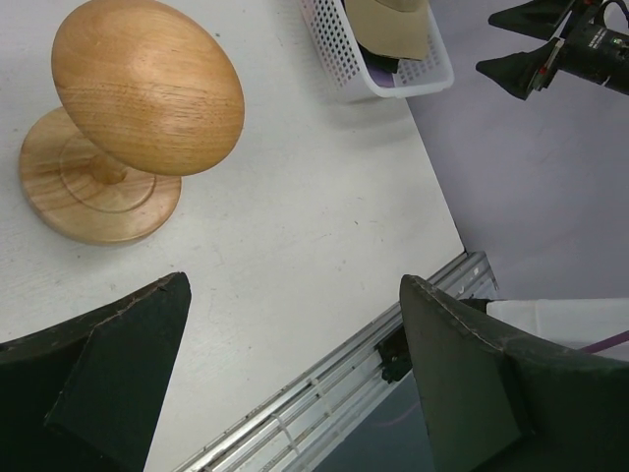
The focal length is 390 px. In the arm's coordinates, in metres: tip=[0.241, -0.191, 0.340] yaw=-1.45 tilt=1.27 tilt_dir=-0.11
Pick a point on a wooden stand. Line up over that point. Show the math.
Wooden stand: at (151, 115)
Going straight down, the gripper lands at: (112, 330)
Gap right in the image: about -0.041 m (measured parallel to the ground, though from here the point appears right of the landing spot)
Gap up in the image: about 0.110 m
Image right, in the arm's axes = (cos(yaw), sin(yaw)) = (cos(-1.45), sin(-1.45)) = (0.121, -0.993)
Image up, in the arm's axes = (-sin(yaw), cos(yaw)) = (0.993, 0.121)
Move = gap right * image right + gap up * image up = -0.041 * (0.121, -0.993) + 0.110 * (0.993, 0.121) = (0.104, 0.054) m
New position = tip + move = (0.241, -0.191) + (0.104, 0.054) = (0.345, -0.137) m
Distance to move = sqrt(0.104^2 + 0.054^2) = 0.117 m
Already lined up (within 0.02 m)? 0.117 >= 0.02, so no
